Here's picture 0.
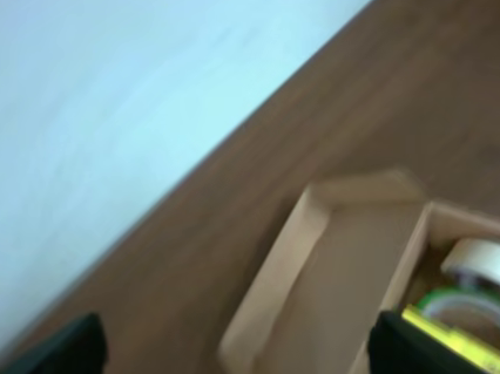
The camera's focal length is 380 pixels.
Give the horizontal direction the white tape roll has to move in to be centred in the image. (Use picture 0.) left
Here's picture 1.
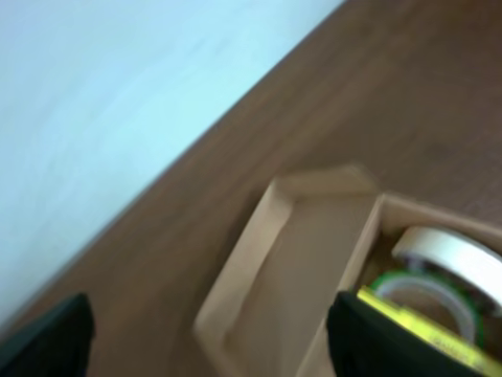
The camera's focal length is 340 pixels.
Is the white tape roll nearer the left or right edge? right
